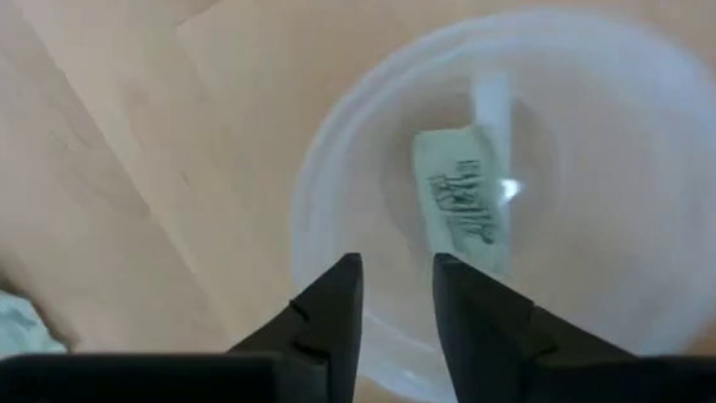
Query: From the camera, how far is the point at (116, 125)? In cm, please.
Result: 15.1 centimetres
Query: the camera and the point at (289, 111) less than 6.4 centimetres apart? (yes/no)
Result: no
Query: Need depth of the point at (421, 70) from the camera. In cm, please.
Result: 13.8 centimetres
Query: Work out which of the point at (604, 203) and the point at (194, 344) is closer to the camera.
Result: the point at (604, 203)
Query: What distance is there between the point at (469, 147) and the point at (289, 111)? In cm, please.
Result: 6.3 centimetres
Query: Kindly provide the distance between the point at (604, 203) and the point at (116, 125). In cm, please.
Result: 18.2 centimetres
